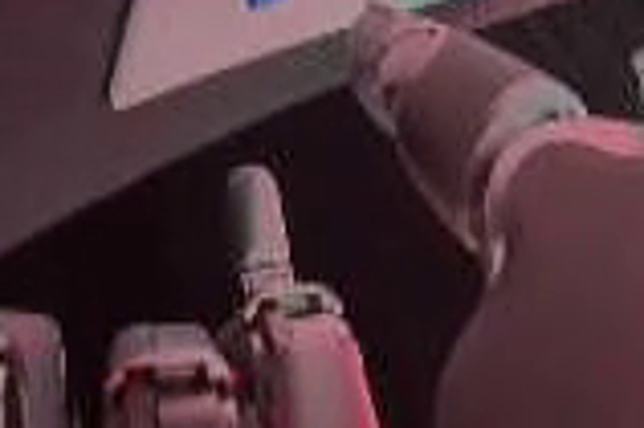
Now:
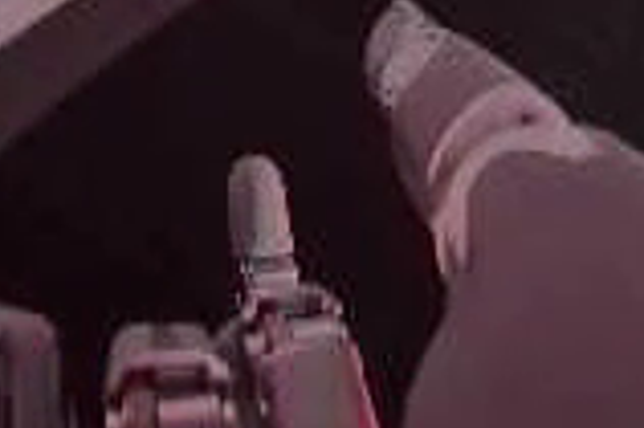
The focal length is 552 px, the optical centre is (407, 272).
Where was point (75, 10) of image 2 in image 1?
[329, 41]
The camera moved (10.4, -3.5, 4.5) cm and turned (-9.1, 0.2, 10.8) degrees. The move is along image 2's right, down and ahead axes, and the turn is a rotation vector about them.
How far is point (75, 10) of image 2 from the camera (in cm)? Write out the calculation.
In image 1: (329, 41)
Lens distortion: too large to triangulate
Depth by eye: about 24.9 cm
